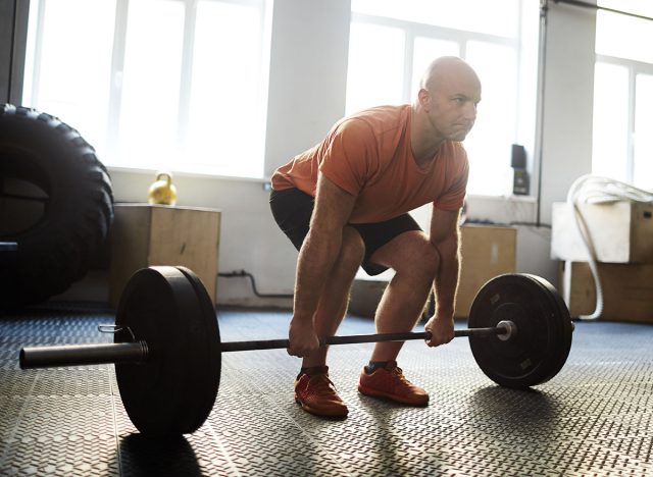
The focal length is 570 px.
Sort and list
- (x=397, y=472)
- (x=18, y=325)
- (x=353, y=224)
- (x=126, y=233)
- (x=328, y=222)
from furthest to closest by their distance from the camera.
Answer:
(x=126, y=233)
(x=18, y=325)
(x=353, y=224)
(x=328, y=222)
(x=397, y=472)

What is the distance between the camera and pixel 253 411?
4.60 feet

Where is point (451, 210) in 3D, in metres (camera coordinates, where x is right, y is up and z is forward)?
(0.34, 0.08, 1.55)

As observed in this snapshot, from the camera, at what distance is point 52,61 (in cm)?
388

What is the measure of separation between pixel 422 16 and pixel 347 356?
11.4 feet

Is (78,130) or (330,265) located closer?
(330,265)

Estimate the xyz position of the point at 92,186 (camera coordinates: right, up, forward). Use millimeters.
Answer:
(-1264, 284, 3080)

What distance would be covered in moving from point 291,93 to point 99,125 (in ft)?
4.43

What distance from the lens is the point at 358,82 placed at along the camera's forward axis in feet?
15.0

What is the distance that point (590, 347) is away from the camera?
280cm

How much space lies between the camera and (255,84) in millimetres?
4285

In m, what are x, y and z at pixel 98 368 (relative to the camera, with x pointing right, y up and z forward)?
(-0.73, -0.42, 1.83)

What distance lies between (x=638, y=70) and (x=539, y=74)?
4.48ft

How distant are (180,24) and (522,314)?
3.40 meters

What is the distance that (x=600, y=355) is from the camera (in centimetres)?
255

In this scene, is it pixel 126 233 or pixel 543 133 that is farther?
pixel 543 133

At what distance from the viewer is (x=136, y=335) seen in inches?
46.0

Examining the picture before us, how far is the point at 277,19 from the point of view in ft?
13.3

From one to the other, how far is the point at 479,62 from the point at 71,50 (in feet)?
10.6

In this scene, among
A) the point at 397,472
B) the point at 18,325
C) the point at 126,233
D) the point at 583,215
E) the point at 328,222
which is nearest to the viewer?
the point at 397,472

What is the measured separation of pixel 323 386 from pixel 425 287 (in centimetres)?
38

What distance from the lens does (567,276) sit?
14.0ft

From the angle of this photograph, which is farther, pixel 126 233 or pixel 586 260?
pixel 586 260
